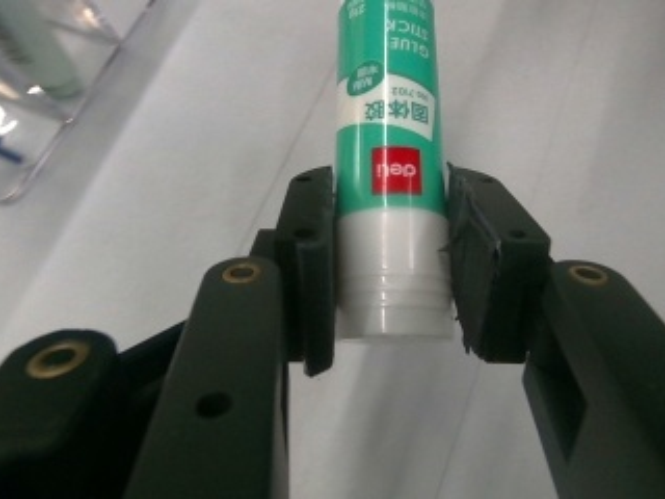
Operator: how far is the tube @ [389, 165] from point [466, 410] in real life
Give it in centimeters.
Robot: It's about 9.2 centimeters.
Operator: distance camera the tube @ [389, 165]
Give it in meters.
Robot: Depth: 0.083 meters.
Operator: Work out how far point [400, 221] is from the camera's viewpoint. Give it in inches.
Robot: Approximately 3.1 inches.
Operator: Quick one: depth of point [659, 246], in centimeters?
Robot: The depth is 14.6 centimeters.
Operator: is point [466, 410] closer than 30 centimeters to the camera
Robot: yes
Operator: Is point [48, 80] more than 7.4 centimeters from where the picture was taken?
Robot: yes
